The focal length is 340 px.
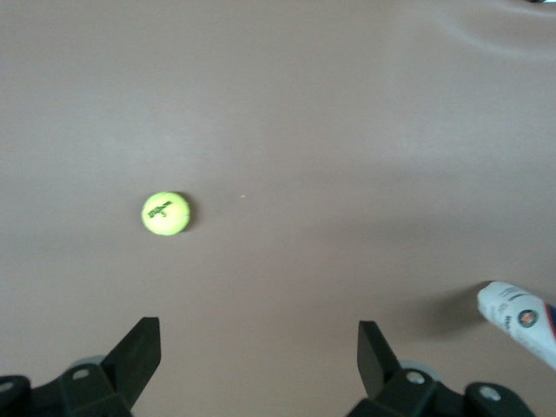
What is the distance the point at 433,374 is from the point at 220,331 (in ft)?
1.322

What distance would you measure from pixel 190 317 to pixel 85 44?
0.478 metres

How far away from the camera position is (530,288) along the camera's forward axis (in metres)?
0.599

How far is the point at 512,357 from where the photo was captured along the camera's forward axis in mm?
619

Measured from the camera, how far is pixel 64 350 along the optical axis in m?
0.600

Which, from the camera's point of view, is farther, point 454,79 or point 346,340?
point 346,340

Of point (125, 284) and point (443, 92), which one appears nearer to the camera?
point (443, 92)

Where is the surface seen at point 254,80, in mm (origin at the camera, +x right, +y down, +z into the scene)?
(-43, -211, 537)

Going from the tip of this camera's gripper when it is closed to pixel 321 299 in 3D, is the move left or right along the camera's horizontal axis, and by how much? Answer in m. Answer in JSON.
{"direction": "right", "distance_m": 0.083}

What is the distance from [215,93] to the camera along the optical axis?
0.538m

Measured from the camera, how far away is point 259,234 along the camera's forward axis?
1.884 feet

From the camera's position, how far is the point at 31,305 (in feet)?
1.923

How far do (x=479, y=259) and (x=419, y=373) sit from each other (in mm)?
573

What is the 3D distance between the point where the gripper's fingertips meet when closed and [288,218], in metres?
0.411

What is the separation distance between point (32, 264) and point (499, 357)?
85.4 cm

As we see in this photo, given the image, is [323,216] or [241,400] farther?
[241,400]

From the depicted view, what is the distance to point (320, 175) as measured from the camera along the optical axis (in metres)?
0.562

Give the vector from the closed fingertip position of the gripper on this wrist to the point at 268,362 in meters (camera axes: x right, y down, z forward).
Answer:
(-0.011, 0.211, 0.446)

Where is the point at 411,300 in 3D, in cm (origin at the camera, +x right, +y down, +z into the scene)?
(23.3, 15.7, 59.8)

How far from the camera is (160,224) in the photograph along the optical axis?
0.508 metres

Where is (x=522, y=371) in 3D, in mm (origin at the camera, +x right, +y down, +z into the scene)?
(451, 297, 623)

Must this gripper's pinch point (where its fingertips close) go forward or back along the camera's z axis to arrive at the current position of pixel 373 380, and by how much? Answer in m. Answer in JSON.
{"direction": "back", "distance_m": 0.038}

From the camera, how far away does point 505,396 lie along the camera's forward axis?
93 millimetres

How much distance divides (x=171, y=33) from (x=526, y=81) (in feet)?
1.893

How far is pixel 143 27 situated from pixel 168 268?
39.2 centimetres
